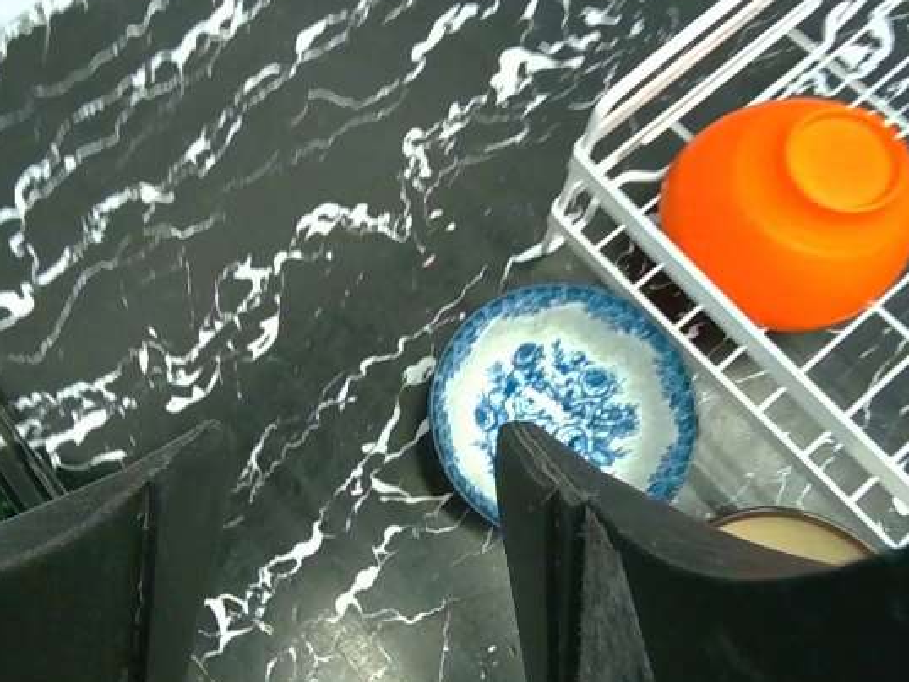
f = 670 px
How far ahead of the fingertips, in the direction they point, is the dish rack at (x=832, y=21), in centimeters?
Roughly 32.0 centimeters
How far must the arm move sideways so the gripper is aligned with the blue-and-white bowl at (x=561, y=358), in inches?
3.7 inches right
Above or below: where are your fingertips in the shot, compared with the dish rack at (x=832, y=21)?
Below
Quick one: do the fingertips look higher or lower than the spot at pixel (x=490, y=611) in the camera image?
Higher
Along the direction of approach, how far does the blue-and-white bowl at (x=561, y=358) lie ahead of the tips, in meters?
Roughly 0.132 meters
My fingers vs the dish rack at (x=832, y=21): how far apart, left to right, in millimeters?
273 millimeters right
